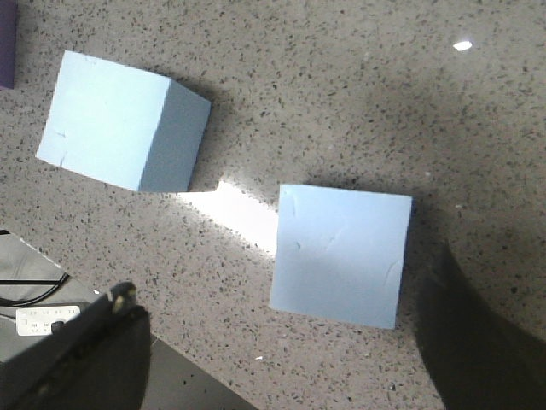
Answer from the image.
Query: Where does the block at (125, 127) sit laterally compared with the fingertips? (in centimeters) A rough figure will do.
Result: 8 cm left
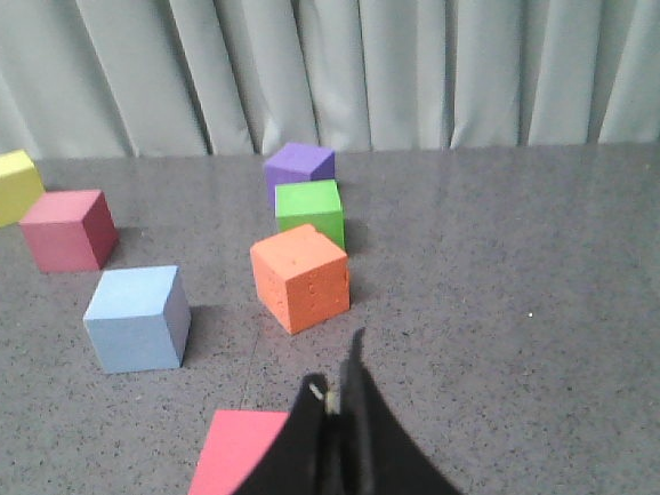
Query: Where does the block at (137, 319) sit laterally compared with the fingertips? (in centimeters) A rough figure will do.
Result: 15 cm left
